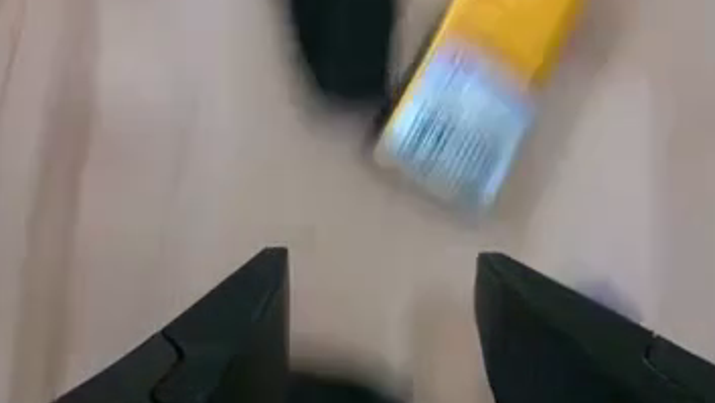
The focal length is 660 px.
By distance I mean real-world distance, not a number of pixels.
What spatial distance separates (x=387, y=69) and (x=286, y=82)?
27mm

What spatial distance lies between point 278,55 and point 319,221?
0.04m

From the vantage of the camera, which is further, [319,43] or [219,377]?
[319,43]

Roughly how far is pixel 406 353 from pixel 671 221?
3.90 inches

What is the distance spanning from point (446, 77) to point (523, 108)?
0.02 m

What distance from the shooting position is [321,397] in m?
0.15

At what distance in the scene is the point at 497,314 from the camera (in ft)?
0.32

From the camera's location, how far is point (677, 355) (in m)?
0.07

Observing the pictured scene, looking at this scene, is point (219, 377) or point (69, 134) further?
point (69, 134)

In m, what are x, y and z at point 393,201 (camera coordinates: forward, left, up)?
(0.179, -0.010, 0.000)

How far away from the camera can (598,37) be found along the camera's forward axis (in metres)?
0.21

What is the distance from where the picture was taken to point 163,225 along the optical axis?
156mm

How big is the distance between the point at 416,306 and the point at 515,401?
0.279 ft

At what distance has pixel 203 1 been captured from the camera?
6.56 inches

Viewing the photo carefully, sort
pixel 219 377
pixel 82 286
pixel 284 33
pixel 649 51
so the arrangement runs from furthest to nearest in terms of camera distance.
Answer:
pixel 649 51 → pixel 284 33 → pixel 82 286 → pixel 219 377

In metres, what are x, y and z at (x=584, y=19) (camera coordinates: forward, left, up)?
(0.210, -0.072, 0.058)

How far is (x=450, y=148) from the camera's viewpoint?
169 millimetres

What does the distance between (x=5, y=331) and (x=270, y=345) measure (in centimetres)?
8.8

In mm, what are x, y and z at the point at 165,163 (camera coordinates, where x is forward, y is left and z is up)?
(158, 47, 10)

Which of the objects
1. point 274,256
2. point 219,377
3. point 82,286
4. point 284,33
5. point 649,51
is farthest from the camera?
point 649,51

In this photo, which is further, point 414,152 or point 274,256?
point 414,152

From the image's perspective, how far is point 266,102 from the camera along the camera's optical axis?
0.17m

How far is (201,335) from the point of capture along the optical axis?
0.07 metres
